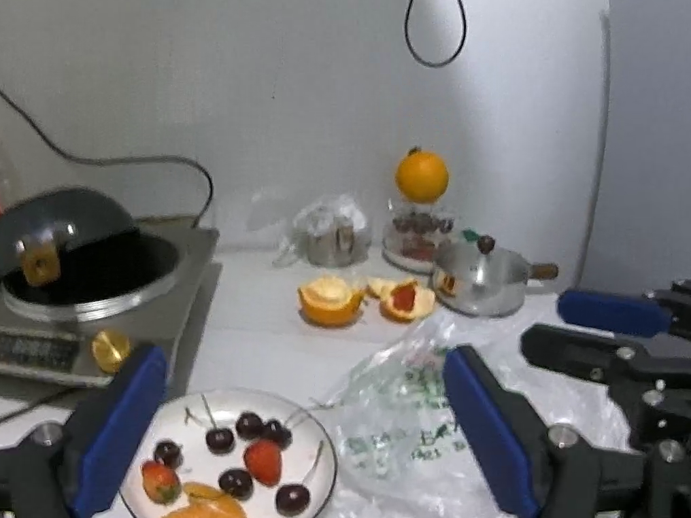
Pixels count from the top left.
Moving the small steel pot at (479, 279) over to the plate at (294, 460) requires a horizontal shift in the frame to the left.
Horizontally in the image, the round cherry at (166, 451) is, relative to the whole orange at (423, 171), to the left.
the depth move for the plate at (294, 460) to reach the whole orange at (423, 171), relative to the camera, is farther
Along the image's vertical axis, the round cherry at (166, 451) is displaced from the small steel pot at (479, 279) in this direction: down.
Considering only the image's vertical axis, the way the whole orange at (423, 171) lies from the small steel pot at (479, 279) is up.
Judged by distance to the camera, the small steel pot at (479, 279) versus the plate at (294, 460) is farther.
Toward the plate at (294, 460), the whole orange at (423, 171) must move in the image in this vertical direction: down.
